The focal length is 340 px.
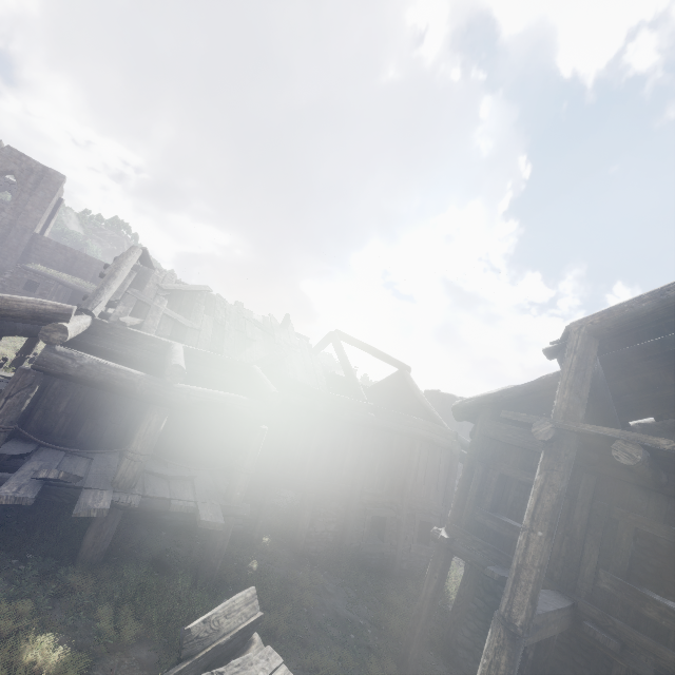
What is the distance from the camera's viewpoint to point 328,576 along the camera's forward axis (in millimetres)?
10250

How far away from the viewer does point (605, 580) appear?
588 cm

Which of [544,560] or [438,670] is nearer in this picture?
[544,560]

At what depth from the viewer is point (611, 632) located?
5.62m

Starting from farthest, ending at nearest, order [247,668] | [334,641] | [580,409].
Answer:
1. [334,641]
2. [580,409]
3. [247,668]

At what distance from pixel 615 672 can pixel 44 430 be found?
43.8 ft

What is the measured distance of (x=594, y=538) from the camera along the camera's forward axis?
20.4ft

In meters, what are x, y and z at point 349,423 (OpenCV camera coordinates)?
(0.43, 3.05, 11.99)

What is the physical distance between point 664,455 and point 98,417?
10900mm

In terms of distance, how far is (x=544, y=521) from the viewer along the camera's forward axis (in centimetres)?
482

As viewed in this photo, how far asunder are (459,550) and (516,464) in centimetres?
237

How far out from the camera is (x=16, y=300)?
6.23m

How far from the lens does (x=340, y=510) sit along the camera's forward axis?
11492 millimetres

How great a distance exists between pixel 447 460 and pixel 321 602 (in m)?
7.65

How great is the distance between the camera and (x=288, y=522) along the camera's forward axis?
12.1m

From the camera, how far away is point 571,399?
16.9 ft

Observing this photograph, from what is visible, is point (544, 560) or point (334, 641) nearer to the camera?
point (544, 560)

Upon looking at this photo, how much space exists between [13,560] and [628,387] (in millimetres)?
12434

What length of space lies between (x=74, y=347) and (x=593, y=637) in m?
12.0

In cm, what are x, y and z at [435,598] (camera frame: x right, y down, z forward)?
(226, 604, 780)

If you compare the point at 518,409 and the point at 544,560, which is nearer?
the point at 544,560

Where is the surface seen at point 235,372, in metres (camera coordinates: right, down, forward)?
(-3.02, 1.05, 10.02)

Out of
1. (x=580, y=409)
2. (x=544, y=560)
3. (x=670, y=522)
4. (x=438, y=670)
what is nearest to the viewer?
(x=544, y=560)
